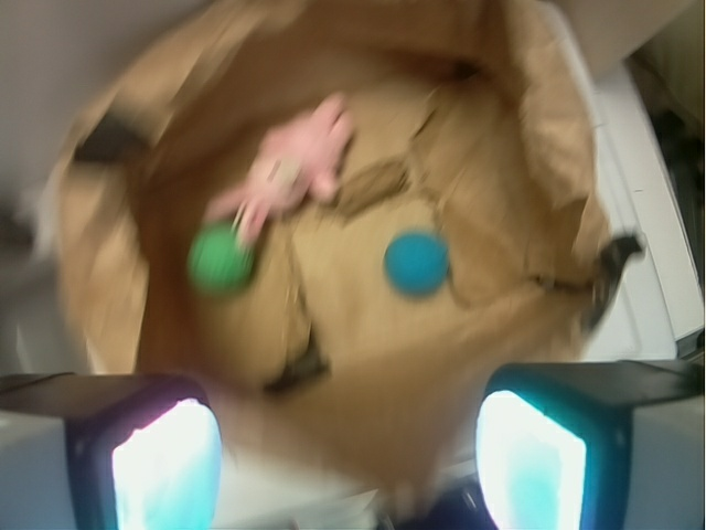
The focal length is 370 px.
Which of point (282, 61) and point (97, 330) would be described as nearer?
point (97, 330)

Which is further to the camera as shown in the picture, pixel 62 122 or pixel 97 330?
pixel 62 122

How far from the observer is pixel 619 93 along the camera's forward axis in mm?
247

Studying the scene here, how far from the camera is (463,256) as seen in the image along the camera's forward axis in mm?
239

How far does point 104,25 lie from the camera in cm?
18.7

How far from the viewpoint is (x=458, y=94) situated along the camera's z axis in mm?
242

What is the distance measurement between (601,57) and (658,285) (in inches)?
6.44

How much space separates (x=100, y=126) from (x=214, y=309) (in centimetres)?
13.8

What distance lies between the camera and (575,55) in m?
0.243

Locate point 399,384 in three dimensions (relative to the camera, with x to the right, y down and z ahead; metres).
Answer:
(0.043, 0.076, 0.241)

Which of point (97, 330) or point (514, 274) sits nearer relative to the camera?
point (97, 330)

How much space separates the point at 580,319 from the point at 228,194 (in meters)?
0.197

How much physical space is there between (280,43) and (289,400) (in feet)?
0.728

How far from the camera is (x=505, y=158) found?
0.797ft

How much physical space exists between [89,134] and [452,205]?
0.211m

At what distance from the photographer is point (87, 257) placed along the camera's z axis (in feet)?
0.496

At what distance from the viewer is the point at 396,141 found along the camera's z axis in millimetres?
252

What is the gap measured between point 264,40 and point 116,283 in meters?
0.138

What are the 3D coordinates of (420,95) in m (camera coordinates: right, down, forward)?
(0.059, -0.122, 0.250)

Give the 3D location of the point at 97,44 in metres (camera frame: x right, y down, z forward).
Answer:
(-0.139, -0.132, 0.197)

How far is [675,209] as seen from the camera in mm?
244
